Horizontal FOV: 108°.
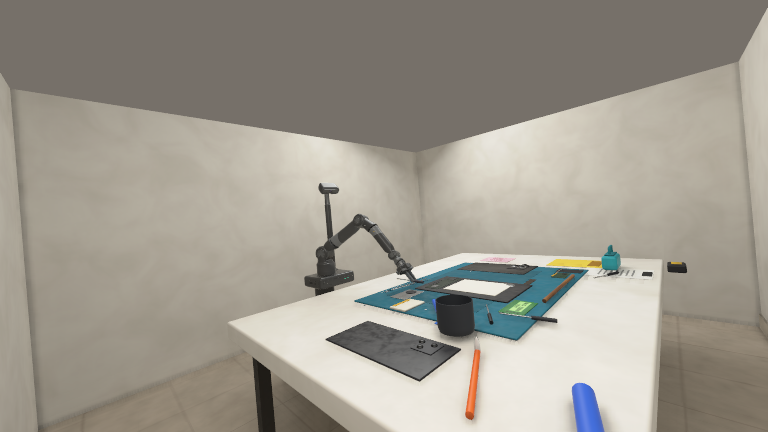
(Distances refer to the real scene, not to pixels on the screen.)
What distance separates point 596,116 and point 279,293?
4109 mm

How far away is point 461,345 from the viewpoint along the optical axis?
44.20 inches

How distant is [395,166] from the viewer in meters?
4.678

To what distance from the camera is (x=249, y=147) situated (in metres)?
3.050

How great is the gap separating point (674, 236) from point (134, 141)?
5.102 m

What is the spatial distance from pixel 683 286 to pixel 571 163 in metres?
1.630

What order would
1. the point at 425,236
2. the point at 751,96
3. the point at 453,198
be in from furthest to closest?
the point at 425,236, the point at 453,198, the point at 751,96

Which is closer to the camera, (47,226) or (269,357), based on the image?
(269,357)

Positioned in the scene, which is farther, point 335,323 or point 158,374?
point 158,374

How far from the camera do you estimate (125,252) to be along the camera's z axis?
2308 millimetres

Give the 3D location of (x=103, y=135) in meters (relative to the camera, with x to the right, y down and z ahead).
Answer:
(-2.233, -0.641, 2.260)

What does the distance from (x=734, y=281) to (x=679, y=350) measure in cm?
104.0

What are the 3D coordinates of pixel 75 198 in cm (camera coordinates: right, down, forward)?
(-231.6, -13.1, 213.2)

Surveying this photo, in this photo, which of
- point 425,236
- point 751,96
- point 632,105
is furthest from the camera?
point 425,236

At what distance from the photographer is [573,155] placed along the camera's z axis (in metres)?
3.408

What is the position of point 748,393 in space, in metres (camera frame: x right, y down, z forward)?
(2.204, 1.073, 1.717)

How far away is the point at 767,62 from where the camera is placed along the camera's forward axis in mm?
1855

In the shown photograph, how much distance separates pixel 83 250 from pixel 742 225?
5495 mm

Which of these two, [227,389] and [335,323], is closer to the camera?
[335,323]

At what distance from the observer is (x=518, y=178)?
3869mm

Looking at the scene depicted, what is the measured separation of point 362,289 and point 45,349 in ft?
7.362

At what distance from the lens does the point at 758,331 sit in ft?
7.980

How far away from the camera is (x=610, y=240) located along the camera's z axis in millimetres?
3207
